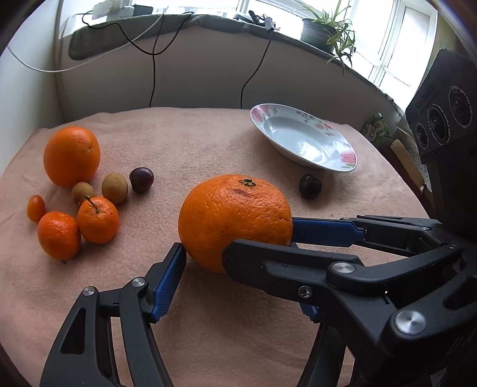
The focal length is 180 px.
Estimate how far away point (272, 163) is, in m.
0.226
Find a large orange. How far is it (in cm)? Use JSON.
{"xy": [235, 214], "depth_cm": 9.0}
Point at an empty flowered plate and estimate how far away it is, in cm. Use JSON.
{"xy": [298, 119], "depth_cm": 30.2}
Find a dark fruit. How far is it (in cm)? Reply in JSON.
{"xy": [142, 179], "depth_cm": 15.0}
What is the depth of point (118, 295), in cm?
6.4
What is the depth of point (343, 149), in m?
0.259
